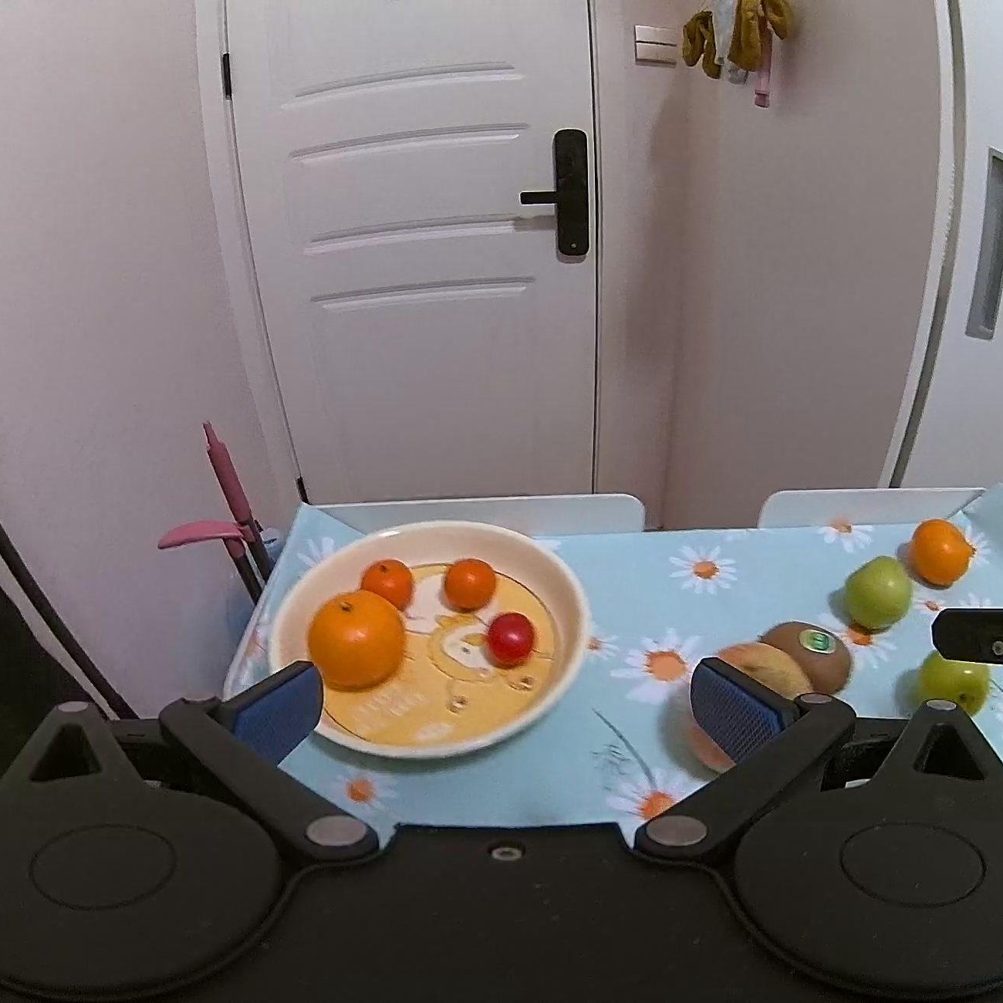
Looking from the camera, should the label 'the small red tomato at (512, 635) is on the left of the orange at (358, 635)' be rejected?
Answer:
yes
To push the small red tomato at (512, 635) toward the orange at (358, 635), should I put my hand on the right or left side of the small red tomato at (512, 635), as seen from the camera?
Answer:
right
